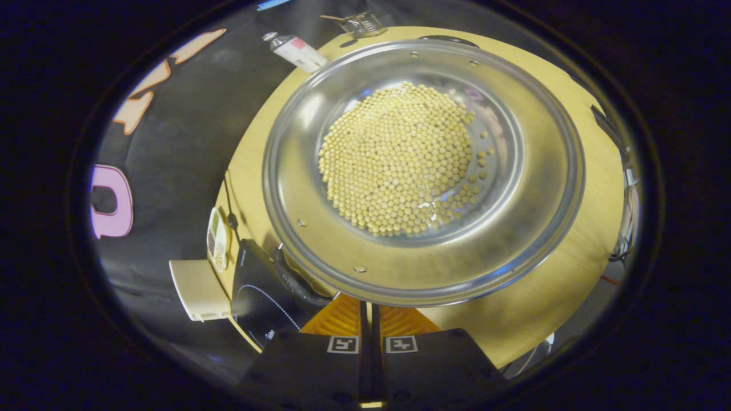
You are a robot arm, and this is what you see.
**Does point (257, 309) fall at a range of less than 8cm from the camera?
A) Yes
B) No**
B

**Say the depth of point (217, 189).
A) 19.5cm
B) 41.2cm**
B

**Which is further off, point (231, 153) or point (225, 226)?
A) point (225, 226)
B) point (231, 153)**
B

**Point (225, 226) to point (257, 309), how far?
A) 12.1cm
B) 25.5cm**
B

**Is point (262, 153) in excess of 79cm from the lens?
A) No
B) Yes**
A

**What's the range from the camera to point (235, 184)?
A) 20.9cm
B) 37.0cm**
B

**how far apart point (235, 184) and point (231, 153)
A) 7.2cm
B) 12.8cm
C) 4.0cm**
B

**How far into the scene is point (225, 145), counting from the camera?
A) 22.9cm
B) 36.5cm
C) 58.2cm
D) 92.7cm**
B

